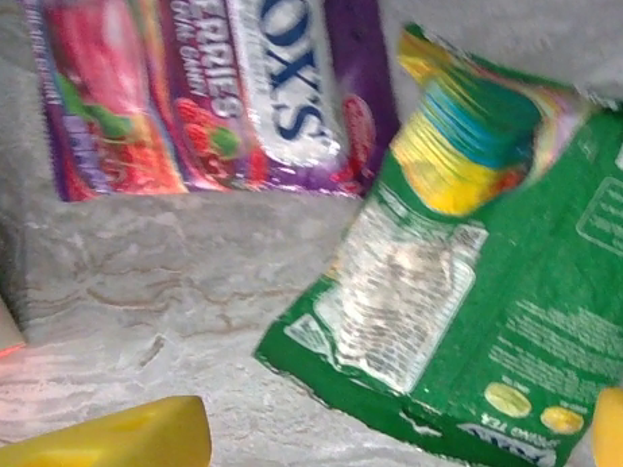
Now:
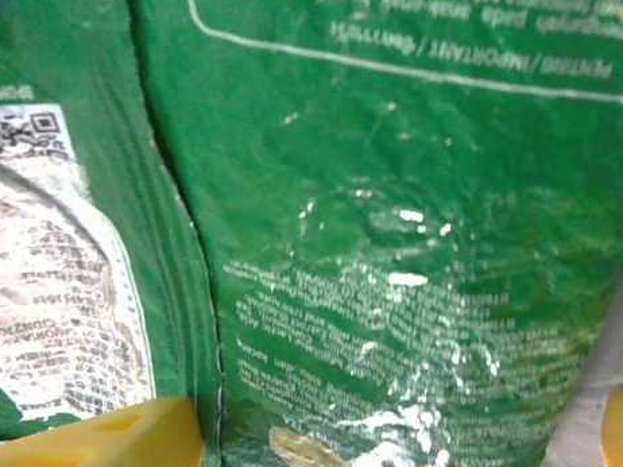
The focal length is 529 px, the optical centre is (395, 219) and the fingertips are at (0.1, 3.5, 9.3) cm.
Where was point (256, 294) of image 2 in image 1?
[522, 316]
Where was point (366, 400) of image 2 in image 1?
[554, 366]
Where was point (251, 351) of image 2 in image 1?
[504, 341]
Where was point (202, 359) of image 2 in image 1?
[470, 344]
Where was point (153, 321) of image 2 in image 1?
[456, 324]
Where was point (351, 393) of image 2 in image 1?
[548, 363]
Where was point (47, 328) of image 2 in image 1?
[394, 315]
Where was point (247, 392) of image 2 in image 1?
[487, 362]
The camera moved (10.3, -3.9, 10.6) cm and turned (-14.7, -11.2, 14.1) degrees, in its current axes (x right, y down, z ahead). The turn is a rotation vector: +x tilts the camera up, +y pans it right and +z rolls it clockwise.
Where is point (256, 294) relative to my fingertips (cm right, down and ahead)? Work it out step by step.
In image 1: (522, 316)
Lens distortion: small
Without the rotation = (522, 316) rotated by (14.7, 11.2, -14.1) degrees = (641, 133)
Disparity in x = 641 - 256 = 385 px
Pixels from centre = 641 - 395 = 246 px
Depth = (focal length · move right - pixels from centre · move ahead) / disparity = (529 · 10.3 - 246 · 10.6) / 385 = (5448.7 - 2607.6) / 385 = 2841.1 / 385 = 7.4 cm
Right of the camera = (x - centre x) · depth / focal length = (256 - 395) · 7.4 / 529 = -1.9 cm
Down from the camera = (y - centre y) · depth / focal length = (294 - 219) · 7.4 / 529 = 1.0 cm
Offset = (right, down, depth) - fingertips = (-1.9, 1.0, 7.4) - (0.1, 3.5, 9.3) = (-2.0, -2.5, -1.9) cm
Would closing now pinch that exact spot? no
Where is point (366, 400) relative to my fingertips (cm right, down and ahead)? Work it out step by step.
In image 1: (554, 366)
Lens distortion: small
Without the rotation = (554, 366) rotated by (14.7, 11.2, -14.1) degrees = (685, 176)
Disparity in x = 685 - 366 = 319 px
Pixels from centre = 685 - 395 = 290 px
Depth = (focal length · move right - pixels from centre · move ahead) / disparity = (529 · 10.3 - 290 · 10.6) / 319 = (5448.7 - 3074) / 319 = 2374.7 / 319 = 7.4 cm
Right of the camera = (x - centre x) · depth / focal length = (366 - 395) · 7.4 / 529 = -0.4 cm
Down from the camera = (y - centre y) · depth / focal length = (400 - 219) · 7.4 / 529 = 2.5 cm
Offset = (right, down, depth) - fingertips = (-0.4, 2.5, 7.4) - (0.1, 3.5, 9.3) = (-0.5, -1.0, -1.9) cm
Would closing now pinch that exact spot? maybe
